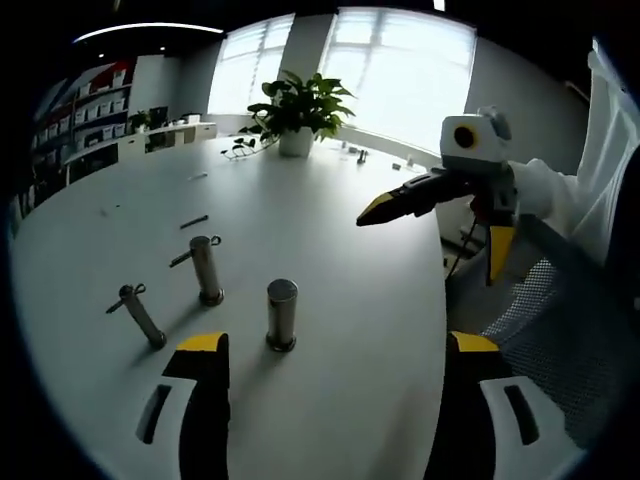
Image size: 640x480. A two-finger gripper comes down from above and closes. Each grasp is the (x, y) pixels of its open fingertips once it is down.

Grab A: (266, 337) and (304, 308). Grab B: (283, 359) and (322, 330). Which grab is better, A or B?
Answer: A

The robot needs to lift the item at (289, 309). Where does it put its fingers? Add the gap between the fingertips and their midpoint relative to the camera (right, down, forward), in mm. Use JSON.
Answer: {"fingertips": [[252, 315], [309, 320]], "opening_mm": 43, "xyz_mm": [-38, 54, 145]}

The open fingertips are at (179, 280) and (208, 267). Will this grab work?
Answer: No

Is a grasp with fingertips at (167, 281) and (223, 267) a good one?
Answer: Yes

